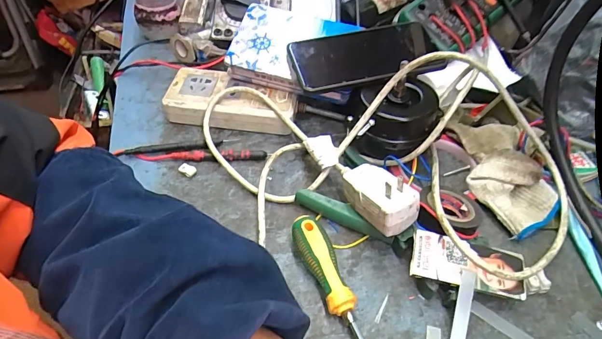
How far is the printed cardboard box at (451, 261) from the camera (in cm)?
30.6
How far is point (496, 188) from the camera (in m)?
0.36
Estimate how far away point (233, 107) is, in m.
0.43
